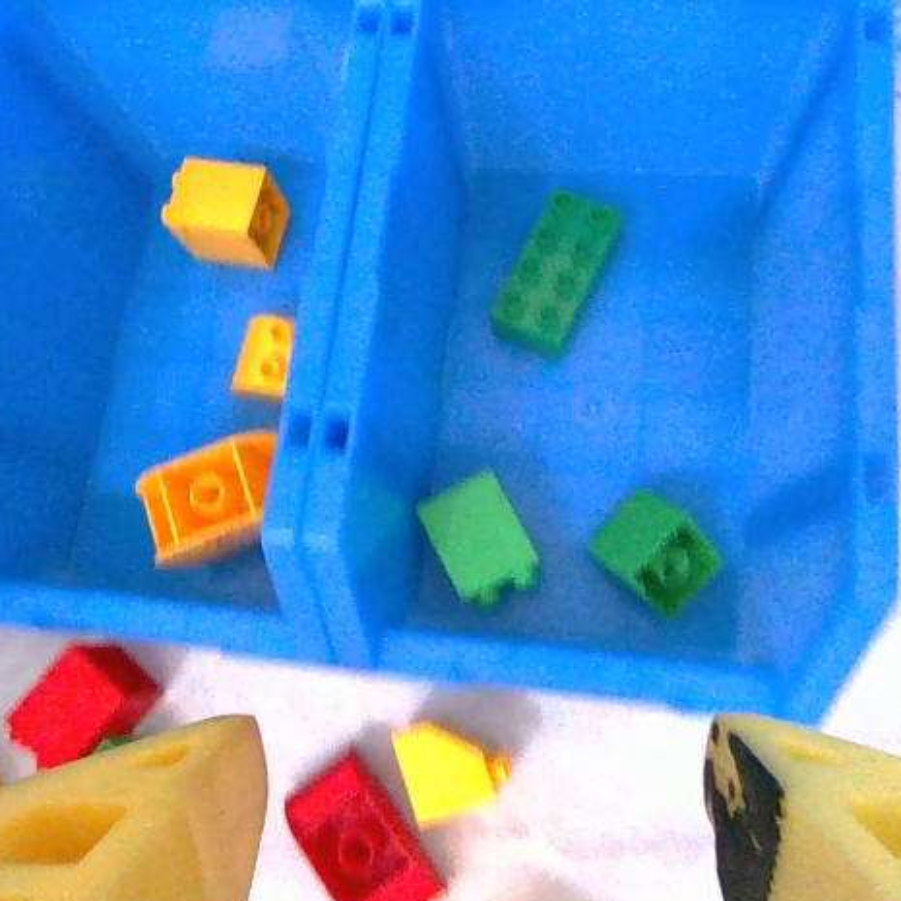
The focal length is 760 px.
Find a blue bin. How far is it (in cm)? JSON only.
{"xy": [723, 382], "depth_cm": 31.2}
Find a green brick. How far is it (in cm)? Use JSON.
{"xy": [560, 262], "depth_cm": 31.1}
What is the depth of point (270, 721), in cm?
30.5
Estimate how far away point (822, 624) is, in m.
0.206
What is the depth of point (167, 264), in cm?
35.4
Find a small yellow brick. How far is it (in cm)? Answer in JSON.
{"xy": [452, 779], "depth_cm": 26.3}
